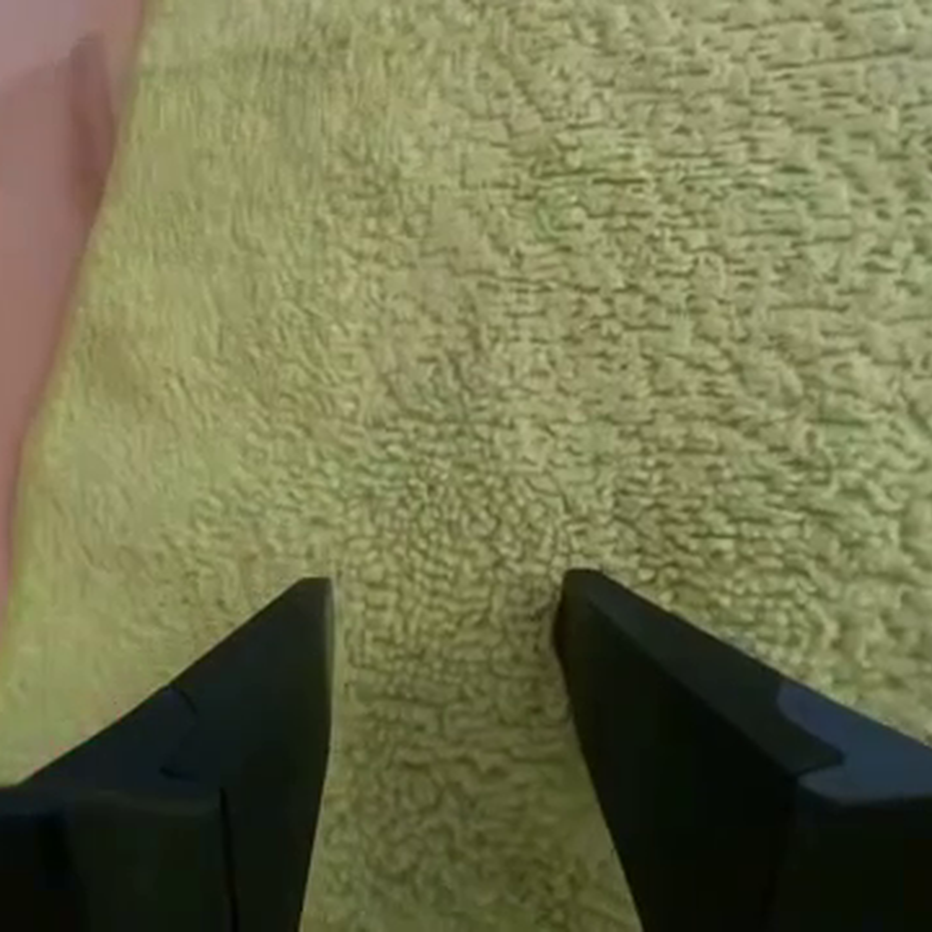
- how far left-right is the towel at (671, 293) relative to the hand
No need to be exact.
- right: 3 centimetres
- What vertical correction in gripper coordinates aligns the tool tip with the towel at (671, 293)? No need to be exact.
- up: 4 centimetres
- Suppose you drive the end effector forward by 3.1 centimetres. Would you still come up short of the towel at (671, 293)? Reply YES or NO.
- NO
